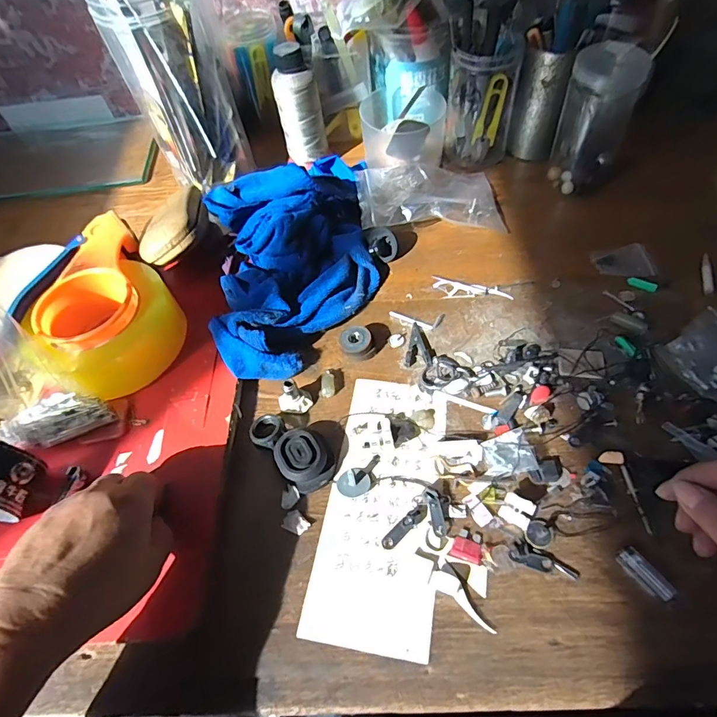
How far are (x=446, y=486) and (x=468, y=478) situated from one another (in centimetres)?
1.7

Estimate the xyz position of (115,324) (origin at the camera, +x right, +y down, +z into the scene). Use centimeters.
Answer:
(-19.5, -2.7, 36.9)

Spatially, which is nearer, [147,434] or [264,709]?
[264,709]

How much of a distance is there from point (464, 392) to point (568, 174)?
0.297m

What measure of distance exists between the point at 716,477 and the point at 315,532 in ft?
0.815

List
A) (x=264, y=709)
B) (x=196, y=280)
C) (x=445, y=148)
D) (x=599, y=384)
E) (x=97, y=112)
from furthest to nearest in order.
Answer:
(x=97, y=112) > (x=445, y=148) > (x=196, y=280) > (x=599, y=384) > (x=264, y=709)

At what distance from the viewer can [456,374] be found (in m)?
0.374

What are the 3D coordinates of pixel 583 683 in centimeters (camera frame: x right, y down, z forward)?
(12.6, 18.3, 24.0)

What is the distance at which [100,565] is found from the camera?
0.766ft

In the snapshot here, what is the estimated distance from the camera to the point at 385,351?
1.322 ft

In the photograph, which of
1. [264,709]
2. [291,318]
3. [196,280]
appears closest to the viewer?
[264,709]

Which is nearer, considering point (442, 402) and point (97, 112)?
point (442, 402)

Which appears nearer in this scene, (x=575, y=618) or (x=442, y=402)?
(x=575, y=618)

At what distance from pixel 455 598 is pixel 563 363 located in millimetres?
206

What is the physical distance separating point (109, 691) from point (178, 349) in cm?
25.0

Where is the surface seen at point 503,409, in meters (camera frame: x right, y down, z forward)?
(0.115, 0.041, 0.351)

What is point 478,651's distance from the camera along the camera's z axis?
0.842ft

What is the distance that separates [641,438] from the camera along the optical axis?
32.8cm

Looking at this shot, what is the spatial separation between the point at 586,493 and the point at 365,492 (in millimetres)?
154

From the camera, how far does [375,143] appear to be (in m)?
0.534

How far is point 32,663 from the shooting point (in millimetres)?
196

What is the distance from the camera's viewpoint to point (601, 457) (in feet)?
1.043

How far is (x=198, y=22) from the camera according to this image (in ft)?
1.477
